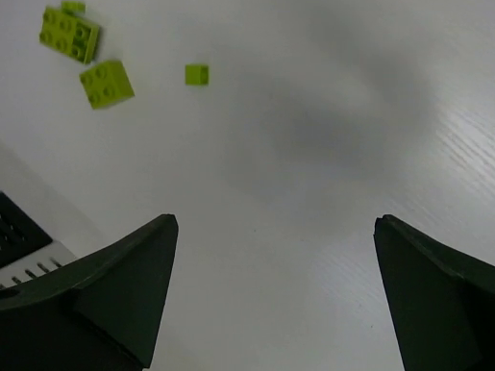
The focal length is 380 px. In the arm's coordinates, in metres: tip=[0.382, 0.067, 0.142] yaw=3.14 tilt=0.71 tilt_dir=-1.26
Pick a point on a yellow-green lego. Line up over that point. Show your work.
Yellow-green lego: at (105, 82)
Spot straight below the gripper: (327, 161)
Error right in the picture ~ -0.179 m
Error up in the picture ~ 0.063 m
Picture right, in the arm's axes = (cos(yaw), sin(yaw)) = (cos(3.14), sin(3.14)) = (-1.000, 0.002)
Picture up, in the arm's axes = (-sin(yaw), cos(yaw)) = (-0.002, -1.000)
Move = error right * picture right + error up * picture up = -0.179 * (-1.000, 0.002) + 0.063 * (-0.002, -1.000) = (0.179, -0.063) m
New position = tip + move = (0.382, 0.067) + (0.179, -0.063) = (0.561, 0.004) m
Distance to move = sqrt(0.179**2 + (-0.063)**2) = 0.190 m
Lined up to begin with (within 0.02 m)? 0.190 >= 0.02, so no
